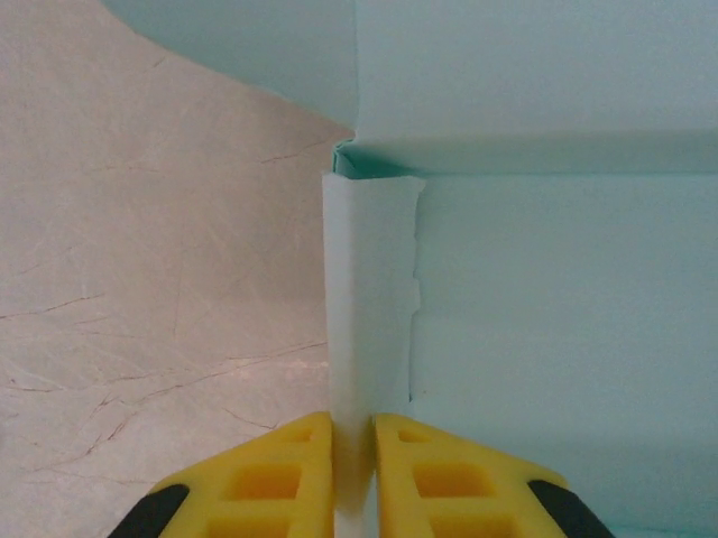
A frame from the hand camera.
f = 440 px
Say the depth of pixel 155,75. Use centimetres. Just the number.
10.3
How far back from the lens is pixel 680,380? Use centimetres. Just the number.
12.0
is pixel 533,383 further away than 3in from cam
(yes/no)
yes
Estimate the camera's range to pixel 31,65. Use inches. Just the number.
4.0
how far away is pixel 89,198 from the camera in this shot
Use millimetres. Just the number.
110
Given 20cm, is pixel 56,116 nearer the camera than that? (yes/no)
yes
